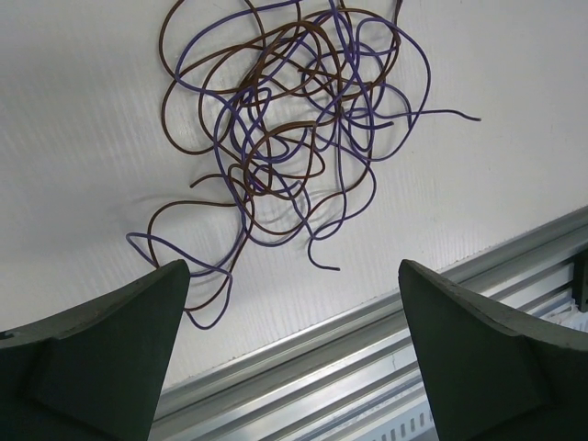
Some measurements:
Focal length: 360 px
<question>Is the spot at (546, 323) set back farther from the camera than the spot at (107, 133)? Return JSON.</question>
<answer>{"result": false}</answer>
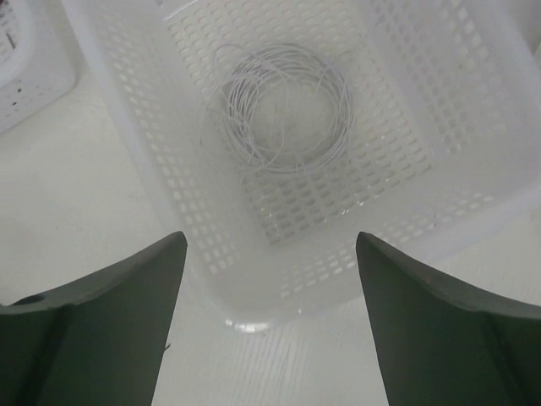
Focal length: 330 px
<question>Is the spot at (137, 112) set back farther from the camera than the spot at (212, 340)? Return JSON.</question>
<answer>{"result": false}</answer>
